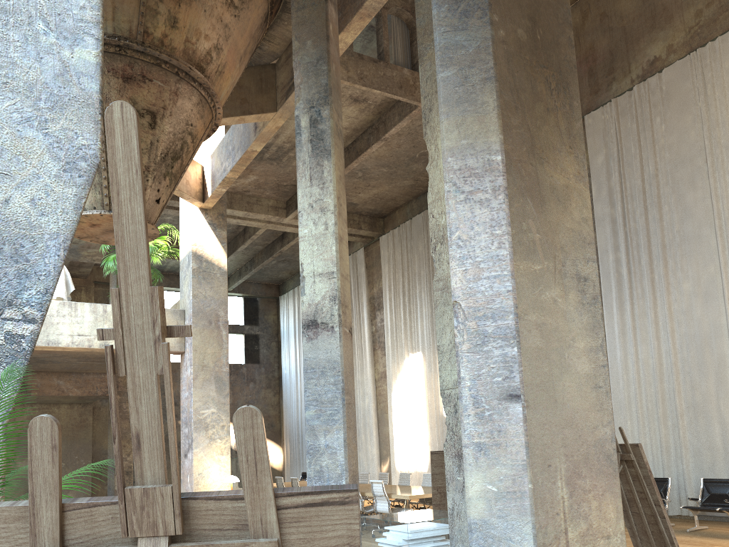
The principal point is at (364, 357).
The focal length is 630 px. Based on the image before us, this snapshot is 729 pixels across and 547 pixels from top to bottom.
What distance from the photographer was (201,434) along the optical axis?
988cm

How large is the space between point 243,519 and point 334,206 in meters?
4.17

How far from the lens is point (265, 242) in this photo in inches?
917

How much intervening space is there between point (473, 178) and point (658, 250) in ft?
34.3

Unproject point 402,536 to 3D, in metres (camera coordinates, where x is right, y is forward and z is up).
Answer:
(1.52, 24.93, -7.11)

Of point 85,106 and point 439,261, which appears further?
point 439,261

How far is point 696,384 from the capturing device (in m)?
11.5

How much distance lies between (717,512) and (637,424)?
276 centimetres

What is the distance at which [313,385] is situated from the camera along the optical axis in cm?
476

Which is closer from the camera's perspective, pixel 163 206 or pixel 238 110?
pixel 163 206

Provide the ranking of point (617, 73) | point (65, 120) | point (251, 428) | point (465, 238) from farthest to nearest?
point (617, 73) > point (465, 238) > point (65, 120) > point (251, 428)

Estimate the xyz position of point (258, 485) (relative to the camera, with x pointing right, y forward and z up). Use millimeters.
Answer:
(-167, 984, -200)

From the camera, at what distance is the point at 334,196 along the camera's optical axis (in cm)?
492

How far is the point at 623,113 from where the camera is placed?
1306 centimetres

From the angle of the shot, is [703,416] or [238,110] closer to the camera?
[238,110]

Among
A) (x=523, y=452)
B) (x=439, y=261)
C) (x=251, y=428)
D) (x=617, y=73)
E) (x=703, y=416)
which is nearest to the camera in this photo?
(x=251, y=428)

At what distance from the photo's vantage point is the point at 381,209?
67.5 feet

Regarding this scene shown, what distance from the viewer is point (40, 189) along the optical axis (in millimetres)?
2614

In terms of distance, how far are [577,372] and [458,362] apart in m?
1.61

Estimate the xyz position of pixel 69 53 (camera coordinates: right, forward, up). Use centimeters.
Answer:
(-130, 276, 134)

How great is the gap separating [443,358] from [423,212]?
601 inches

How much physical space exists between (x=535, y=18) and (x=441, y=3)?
5.59 ft

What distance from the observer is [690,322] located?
11.6 metres
